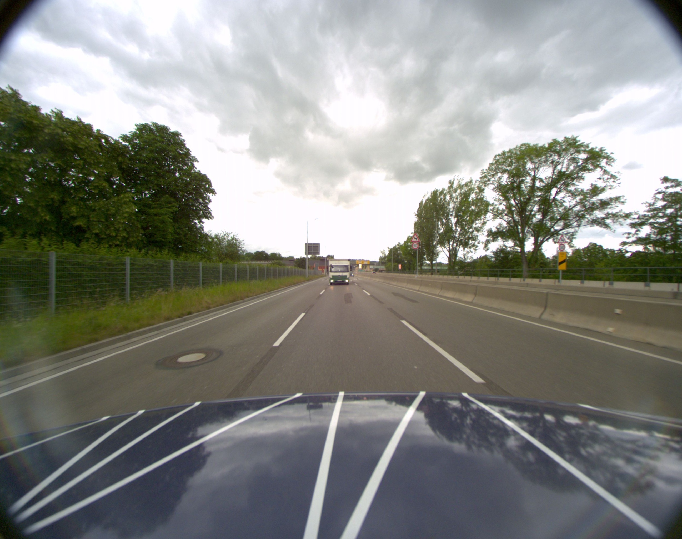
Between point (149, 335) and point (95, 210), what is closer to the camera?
point (149, 335)

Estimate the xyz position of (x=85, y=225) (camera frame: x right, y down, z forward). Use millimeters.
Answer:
(-15161, -2760, 14116)

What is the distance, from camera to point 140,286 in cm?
1179

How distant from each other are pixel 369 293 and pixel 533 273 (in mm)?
25391

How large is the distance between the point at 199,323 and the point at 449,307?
9.56 metres

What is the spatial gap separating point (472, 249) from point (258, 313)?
4287 centimetres

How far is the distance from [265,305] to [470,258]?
1971 inches

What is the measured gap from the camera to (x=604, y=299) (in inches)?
223

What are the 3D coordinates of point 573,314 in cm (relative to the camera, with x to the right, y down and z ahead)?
(588, 108, 610)

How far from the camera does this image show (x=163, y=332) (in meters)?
7.00

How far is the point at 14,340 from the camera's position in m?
5.15

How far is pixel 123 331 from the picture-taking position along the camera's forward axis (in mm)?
6107

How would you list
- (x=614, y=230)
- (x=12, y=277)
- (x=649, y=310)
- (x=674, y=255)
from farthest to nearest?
(x=614, y=230)
(x=674, y=255)
(x=12, y=277)
(x=649, y=310)

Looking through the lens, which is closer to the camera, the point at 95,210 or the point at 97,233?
the point at 97,233

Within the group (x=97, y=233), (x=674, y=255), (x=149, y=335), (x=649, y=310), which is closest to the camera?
(x=649, y=310)

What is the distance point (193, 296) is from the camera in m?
10.6

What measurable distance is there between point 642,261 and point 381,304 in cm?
2483

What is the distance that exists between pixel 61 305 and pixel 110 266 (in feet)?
7.44

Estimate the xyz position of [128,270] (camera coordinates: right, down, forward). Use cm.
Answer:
(-872, -5, 975)

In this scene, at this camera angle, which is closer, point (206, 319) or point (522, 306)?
point (522, 306)

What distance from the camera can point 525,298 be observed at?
7.71 m

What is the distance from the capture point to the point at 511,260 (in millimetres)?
38020

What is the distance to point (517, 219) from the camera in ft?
95.6
